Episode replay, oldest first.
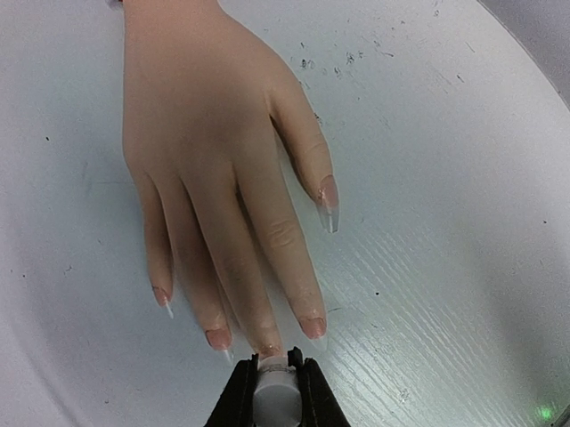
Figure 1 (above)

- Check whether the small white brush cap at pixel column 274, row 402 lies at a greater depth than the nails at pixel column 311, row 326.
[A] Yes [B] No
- B
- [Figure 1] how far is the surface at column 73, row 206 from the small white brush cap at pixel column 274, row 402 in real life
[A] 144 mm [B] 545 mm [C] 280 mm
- A
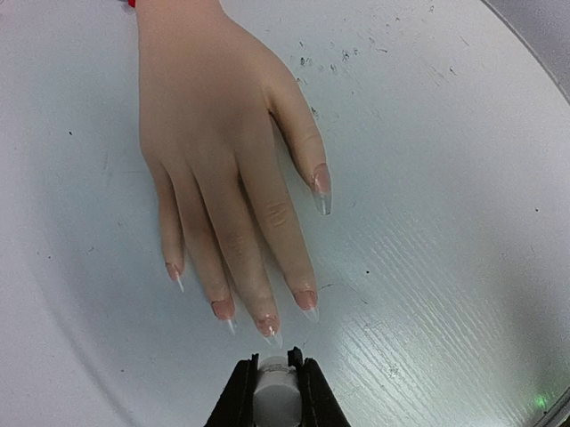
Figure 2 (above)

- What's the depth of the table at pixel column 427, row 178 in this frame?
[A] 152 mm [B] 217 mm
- A
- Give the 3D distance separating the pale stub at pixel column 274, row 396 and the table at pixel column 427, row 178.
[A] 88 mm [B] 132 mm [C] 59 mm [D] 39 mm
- B
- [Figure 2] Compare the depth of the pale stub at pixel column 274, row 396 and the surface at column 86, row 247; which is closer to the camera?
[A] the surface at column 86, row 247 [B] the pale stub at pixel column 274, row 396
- B
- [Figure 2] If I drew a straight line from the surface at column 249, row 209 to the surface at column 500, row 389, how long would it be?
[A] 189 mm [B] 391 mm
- A
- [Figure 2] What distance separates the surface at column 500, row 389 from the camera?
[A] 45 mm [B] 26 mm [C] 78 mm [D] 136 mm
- D
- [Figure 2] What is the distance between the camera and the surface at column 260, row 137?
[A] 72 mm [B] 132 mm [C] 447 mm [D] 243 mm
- B
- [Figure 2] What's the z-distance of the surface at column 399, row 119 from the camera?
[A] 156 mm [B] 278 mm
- A
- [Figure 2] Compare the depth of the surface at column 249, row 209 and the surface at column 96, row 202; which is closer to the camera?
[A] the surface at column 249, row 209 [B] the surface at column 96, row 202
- A
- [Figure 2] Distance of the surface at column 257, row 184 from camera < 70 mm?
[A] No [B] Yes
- A
